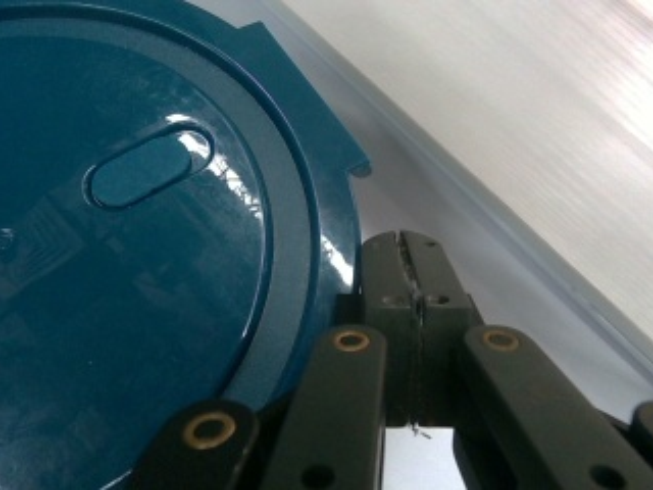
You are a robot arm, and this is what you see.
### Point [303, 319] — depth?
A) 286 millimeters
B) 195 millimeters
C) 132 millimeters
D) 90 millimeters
D

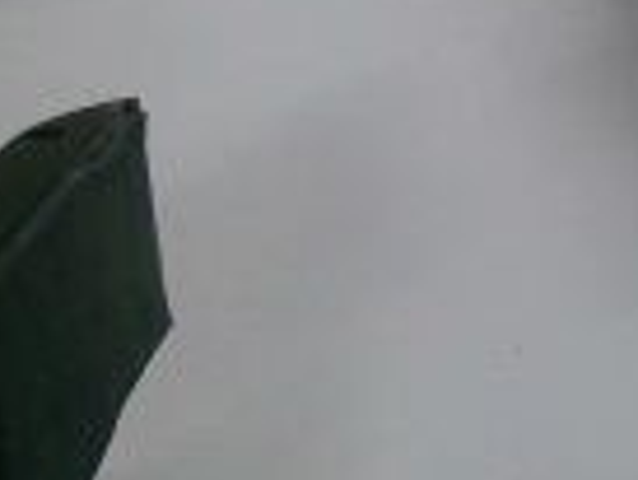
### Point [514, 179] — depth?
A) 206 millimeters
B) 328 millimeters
A

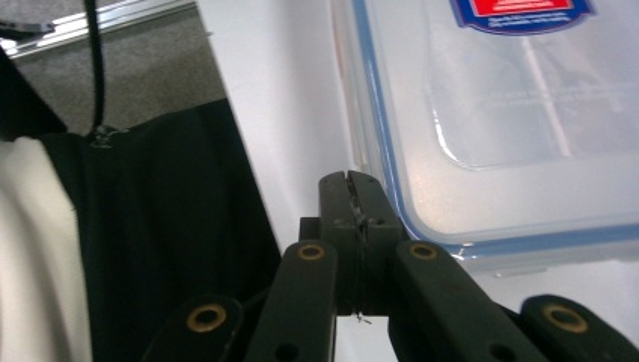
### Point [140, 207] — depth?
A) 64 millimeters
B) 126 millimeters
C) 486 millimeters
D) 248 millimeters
D

